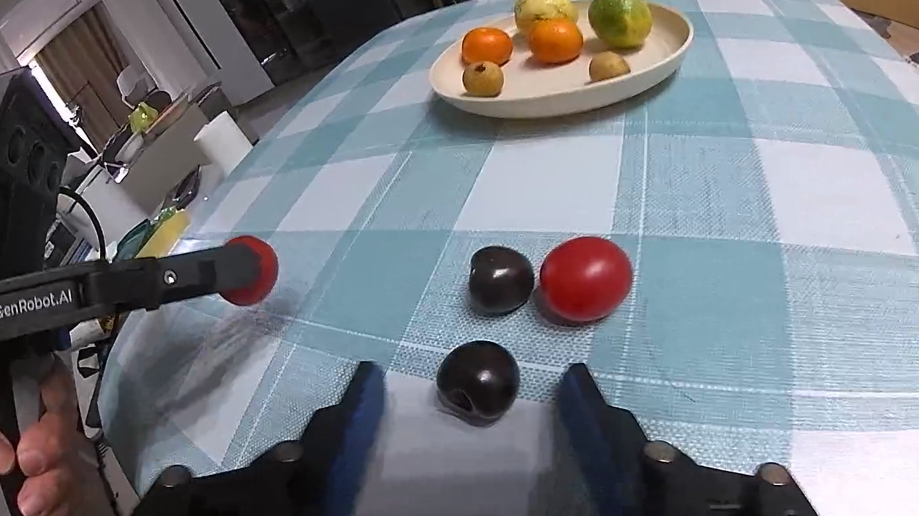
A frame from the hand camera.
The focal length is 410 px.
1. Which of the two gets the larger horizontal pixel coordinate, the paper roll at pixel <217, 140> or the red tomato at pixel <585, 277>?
the red tomato
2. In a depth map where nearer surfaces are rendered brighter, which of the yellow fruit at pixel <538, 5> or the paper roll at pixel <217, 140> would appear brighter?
the yellow fruit
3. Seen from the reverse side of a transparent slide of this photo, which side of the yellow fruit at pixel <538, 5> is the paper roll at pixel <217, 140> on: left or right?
right
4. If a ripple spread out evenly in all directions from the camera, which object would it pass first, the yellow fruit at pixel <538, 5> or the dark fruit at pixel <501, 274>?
the dark fruit
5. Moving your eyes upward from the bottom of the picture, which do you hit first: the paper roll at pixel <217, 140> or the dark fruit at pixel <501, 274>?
the dark fruit
